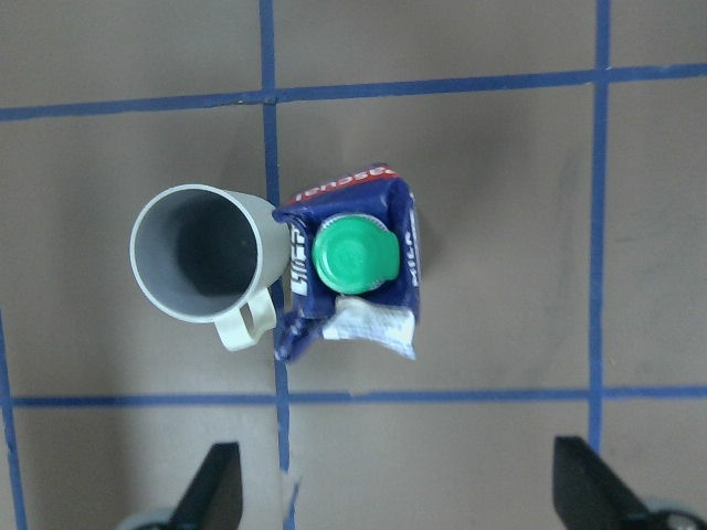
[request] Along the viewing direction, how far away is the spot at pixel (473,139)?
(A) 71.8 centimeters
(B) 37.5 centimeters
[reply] B
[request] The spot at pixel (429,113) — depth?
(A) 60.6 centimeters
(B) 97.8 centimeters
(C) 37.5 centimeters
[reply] C
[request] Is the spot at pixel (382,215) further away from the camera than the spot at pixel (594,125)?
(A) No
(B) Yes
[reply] A
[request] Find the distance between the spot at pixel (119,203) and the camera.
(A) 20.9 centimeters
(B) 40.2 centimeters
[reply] B
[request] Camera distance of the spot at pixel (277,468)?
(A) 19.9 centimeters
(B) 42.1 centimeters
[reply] B
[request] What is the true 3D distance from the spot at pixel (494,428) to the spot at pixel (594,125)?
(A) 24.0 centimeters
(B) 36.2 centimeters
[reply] A
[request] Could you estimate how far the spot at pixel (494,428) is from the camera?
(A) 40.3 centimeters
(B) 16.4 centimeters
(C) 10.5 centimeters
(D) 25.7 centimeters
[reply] A
